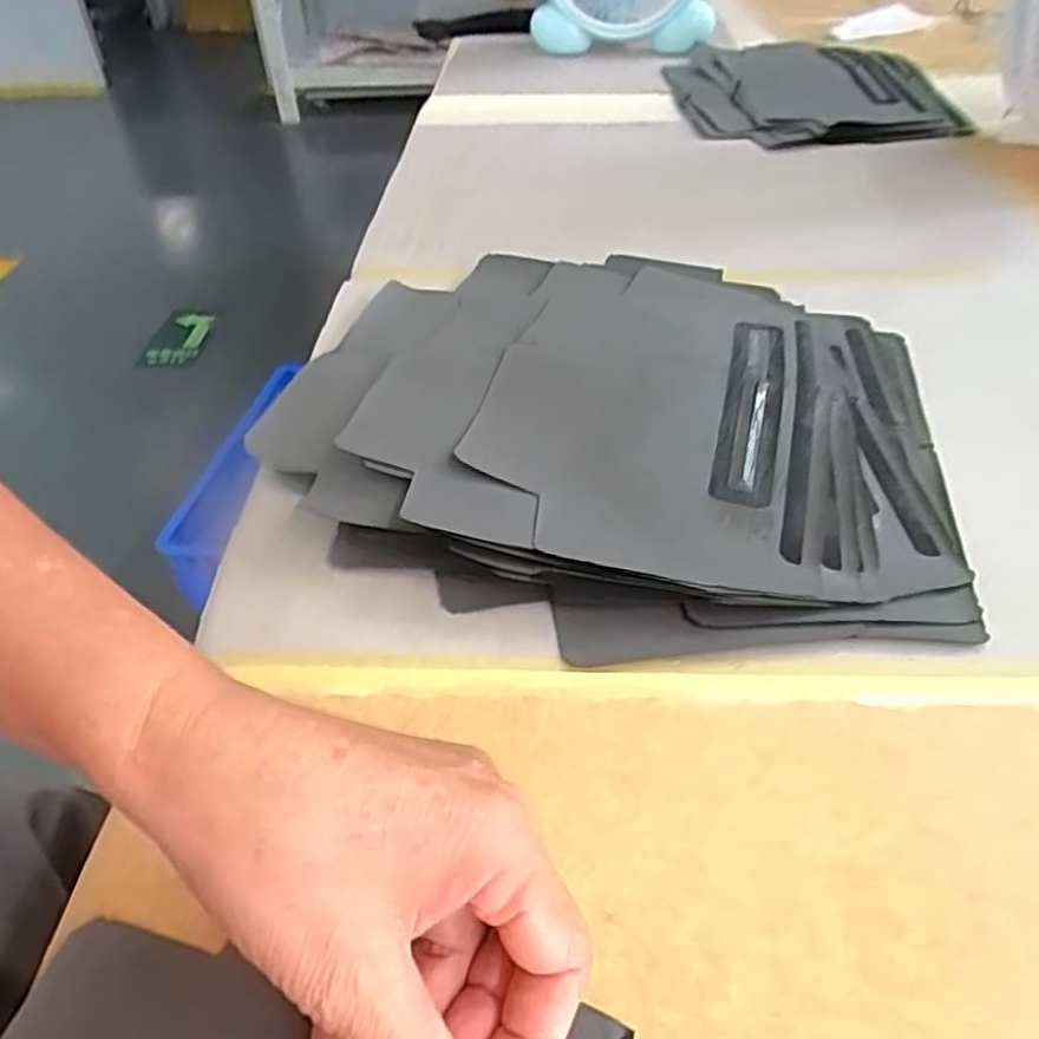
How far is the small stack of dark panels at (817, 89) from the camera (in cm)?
82.9
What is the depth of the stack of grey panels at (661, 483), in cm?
43.5
